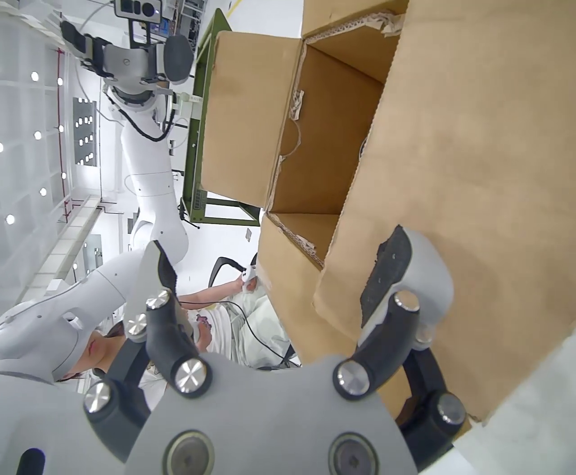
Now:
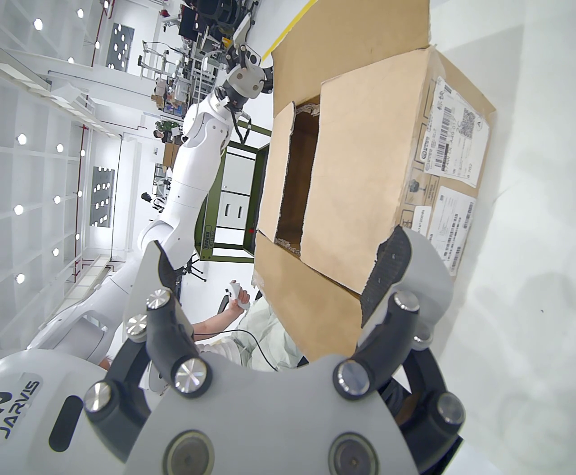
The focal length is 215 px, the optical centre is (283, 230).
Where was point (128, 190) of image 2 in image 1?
[113, 125]
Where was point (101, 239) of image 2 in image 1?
[89, 179]
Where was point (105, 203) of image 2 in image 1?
[89, 139]
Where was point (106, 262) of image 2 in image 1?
[97, 202]
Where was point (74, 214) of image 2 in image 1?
[57, 151]
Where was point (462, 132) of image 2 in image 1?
out of view
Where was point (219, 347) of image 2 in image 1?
[214, 313]
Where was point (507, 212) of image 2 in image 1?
out of view
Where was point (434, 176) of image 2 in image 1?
out of view
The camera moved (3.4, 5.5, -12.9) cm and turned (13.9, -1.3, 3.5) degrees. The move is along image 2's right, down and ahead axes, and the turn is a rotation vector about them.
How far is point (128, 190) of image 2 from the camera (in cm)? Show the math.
Same point in image 1: (113, 125)
Lens distortion: too large to triangulate
Estimated depth ≈ 610.6 cm
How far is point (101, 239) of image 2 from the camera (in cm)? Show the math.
Same point in image 1: (89, 179)
Lens distortion: too large to triangulate
Estimated depth ≈ 622.8 cm
